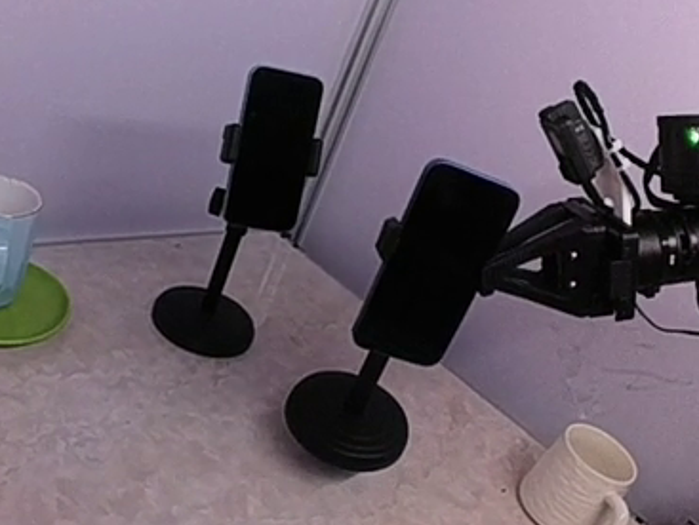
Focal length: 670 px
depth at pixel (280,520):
20 inches
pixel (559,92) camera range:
32 inches
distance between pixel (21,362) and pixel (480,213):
16 inches
